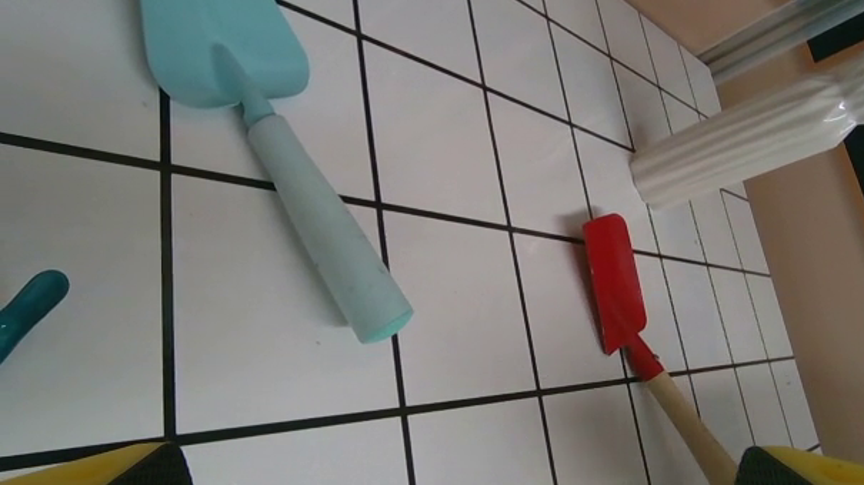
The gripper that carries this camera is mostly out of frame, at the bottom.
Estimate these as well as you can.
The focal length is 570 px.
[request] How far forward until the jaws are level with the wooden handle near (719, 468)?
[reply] 0.204 m.
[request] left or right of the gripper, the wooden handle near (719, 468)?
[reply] Right.
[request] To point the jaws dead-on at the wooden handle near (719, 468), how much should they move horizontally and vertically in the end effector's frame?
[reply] 0.172 m right, then 0.212 m down.
